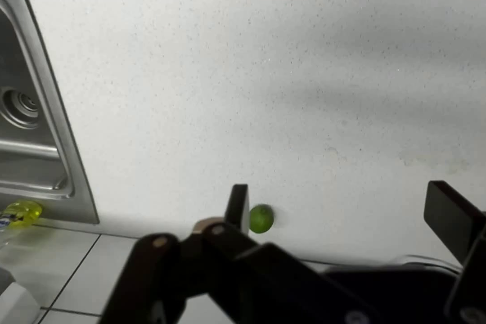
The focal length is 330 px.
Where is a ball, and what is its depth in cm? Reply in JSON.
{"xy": [261, 219], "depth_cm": 72.0}
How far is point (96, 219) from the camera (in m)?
0.809
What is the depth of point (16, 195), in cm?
78.9
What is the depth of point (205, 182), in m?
0.710
